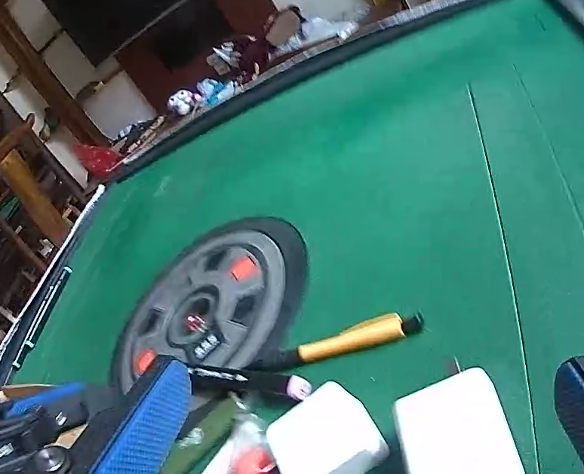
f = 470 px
distance from the surface at [248, 65] to the surface at [318, 232] is roughly 2.226 m
Of the surface at [210, 152] and the surface at [258, 419], the camera is closer to the surface at [258, 419].
Along the camera's viewing axis, the surface at [288, 401] is 0.281 m out.
As for the surface at [286, 105] and the surface at [178, 64], the farther away is the surface at [178, 64].
From where the picture was taken, the surface at [318, 232] is about 0.386 m away.
The camera sees the surface at [248, 65] at a depth of 2.394 m.
